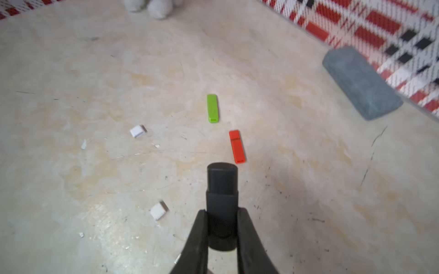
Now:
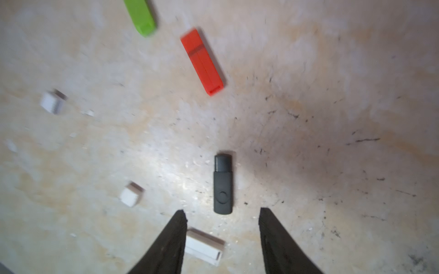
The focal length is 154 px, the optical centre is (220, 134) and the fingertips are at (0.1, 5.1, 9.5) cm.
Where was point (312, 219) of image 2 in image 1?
[285, 271]
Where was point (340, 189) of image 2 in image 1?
[303, 250]
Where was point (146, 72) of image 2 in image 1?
[203, 139]
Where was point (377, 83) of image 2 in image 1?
[322, 189]
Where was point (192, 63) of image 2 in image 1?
[231, 144]
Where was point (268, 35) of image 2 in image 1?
[271, 146]
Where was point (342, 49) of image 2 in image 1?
[305, 166]
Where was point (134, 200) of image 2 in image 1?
[160, 215]
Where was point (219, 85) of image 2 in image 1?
[242, 160]
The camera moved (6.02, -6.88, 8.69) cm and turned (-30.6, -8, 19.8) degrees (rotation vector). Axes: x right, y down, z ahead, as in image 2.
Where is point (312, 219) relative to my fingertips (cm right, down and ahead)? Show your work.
In image 1: (285, 271)
Lens distortion: small
Corrected for the turn = (285, 271) rotated by (30.6, 8, -19.8) degrees = (318, 144)
Parallax in y = 144 - 219 = -75 px
Pixels from centre = 144 - 134 = 10 px
Depth = (focal length × move down - pixels from centre × move ahead) / parallax = (154 × (-6.88) - 10 × 8.69) / (-75) = (-1059.52 - 86.9) / (-75) = -1146.42 / (-75) = 15.3 cm
Right of the camera ≈ 9.2 cm
Down from the camera ≈ 7.9 cm
Offset = (right, down, depth) - fingertips = (9.2, 7.9, 15.3) - (0.1, 5.1, 9.5) = (9.1, 2.8, 5.8) cm
Between the fingers? no
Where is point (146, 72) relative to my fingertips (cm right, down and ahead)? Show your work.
In image 1: (203, 139)
Lens distortion: small
Corrected for the turn = (203, 139) rotated by (30.6, 8, -19.8) degrees = (211, 54)
Parallax in x = 211 - 146 = 65 px
Pixels from centre = 211 - 220 = -9 px
Depth = (focal length × move right - pixels from centre × move ahead) / parallax = (154 × 6.02 - (-9) × 8.69) / 65 = (927.08 - (-78.21)) / 65 = 1005.29 / 65 = 15.5 cm
Right of the camera ≈ -7.5 cm
Down from the camera ≈ -5.9 cm
Offset = (right, down, depth) - fingertips = (-7.5, -5.9, 15.5) - (0.1, 5.1, 9.5) = (-7.6, -11.0, 6.0) cm
Between the fingers? no
